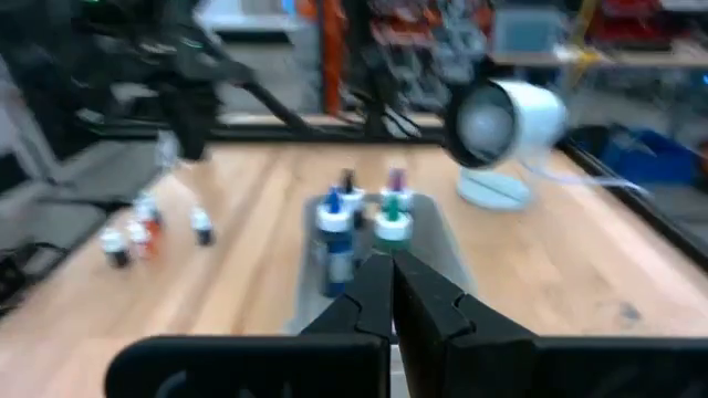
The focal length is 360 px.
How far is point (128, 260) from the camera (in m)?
0.404
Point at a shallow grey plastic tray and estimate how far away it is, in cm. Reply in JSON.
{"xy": [434, 244], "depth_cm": 36.9}
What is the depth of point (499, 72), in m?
2.146
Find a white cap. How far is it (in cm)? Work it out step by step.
Location: (394, 231)
Opposite edges: (375, 226), (410, 226)
Apparent size = 410 − 375 = 35 px
Actual size ≈ 3.1 cm
Distance = focal length × actual size ÷ apparent size = 360 × 3.1 ÷ 35 = 31.9 cm
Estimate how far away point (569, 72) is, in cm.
211.8
